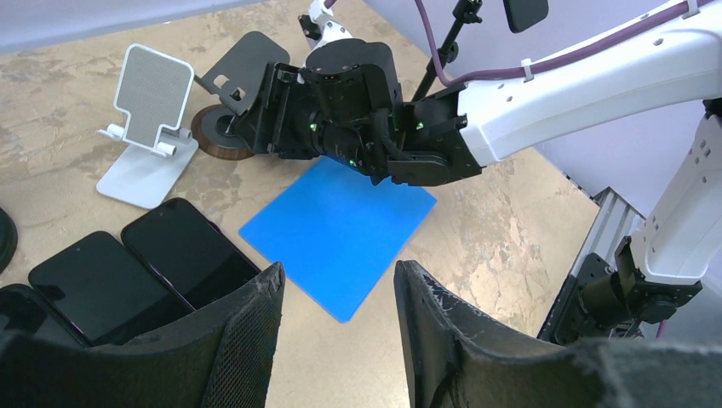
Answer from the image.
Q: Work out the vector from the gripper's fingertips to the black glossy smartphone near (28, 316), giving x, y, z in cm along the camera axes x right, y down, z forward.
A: -27.4, 6.6, 15.4
